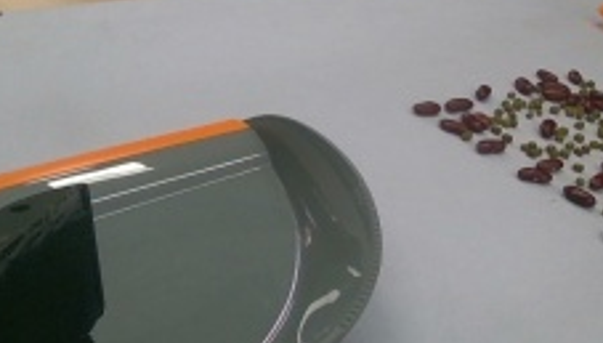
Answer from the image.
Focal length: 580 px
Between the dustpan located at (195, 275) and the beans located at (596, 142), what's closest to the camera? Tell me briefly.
The closer one is the dustpan.
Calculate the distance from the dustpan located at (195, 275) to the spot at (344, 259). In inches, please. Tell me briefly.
Roughly 2.0 in in a straight line.
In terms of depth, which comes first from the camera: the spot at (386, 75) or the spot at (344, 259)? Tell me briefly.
The spot at (344, 259) is closer to the camera.
